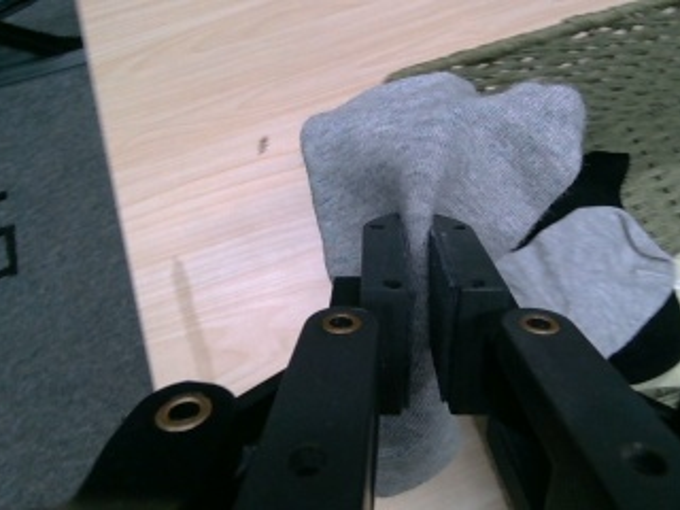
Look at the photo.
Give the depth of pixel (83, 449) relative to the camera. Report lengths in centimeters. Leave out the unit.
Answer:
90.5
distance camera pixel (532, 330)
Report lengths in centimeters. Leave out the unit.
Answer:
7.2
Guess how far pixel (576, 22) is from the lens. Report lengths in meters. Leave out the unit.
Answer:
0.213
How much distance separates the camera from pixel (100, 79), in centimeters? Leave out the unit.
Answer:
37.9
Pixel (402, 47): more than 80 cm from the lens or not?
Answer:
No.
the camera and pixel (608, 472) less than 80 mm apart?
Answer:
Yes.
